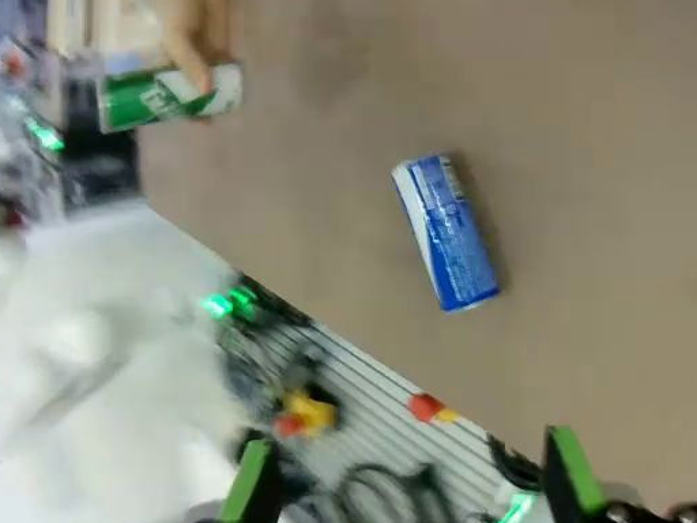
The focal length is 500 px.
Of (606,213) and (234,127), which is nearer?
(606,213)

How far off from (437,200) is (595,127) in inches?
5.25

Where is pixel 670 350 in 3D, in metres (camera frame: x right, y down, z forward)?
(0.237, 0.062, 0.306)

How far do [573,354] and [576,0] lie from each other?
0.921ft

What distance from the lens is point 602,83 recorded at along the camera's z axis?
30.3cm

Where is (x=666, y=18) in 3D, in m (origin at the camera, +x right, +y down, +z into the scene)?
(0.206, -0.164, 0.249)

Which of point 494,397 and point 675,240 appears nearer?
point 675,240

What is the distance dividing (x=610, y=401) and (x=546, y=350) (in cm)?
7.2

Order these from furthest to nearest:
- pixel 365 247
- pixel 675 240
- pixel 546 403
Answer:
pixel 365 247 > pixel 546 403 > pixel 675 240

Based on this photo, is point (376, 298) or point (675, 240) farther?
point (376, 298)

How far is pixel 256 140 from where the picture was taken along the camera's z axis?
0.69 m

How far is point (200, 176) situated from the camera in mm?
857

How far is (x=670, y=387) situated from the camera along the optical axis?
311mm

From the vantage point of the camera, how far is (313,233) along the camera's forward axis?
63.4cm

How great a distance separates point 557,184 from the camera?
0.36 metres

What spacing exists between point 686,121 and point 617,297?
14.2 cm

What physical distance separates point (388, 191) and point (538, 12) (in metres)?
0.24

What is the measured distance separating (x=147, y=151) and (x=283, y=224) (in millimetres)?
567

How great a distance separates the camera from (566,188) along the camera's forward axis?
34.9 centimetres

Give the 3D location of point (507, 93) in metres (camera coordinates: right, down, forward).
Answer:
(0.127, -0.137, 0.371)

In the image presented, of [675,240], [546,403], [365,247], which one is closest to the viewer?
[675,240]

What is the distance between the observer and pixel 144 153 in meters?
1.08

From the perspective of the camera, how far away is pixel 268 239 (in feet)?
2.39
